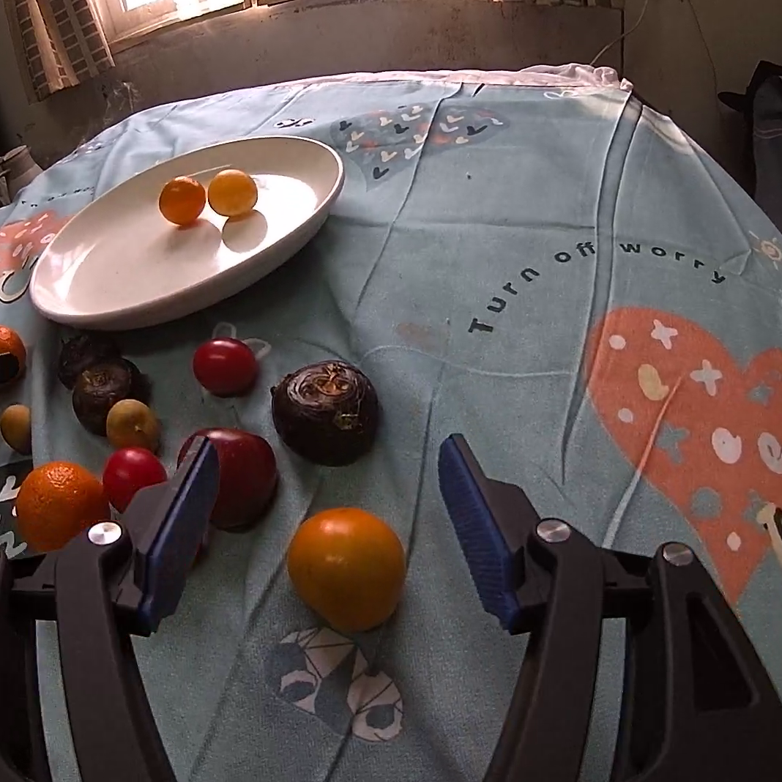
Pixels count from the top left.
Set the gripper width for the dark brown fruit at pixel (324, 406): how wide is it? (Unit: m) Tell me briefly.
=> Best guess: 0.043 metres.
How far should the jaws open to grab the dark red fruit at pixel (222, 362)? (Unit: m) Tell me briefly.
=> About 0.032 metres.
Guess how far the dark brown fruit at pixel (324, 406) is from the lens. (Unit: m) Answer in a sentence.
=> I'd say 0.176 metres.
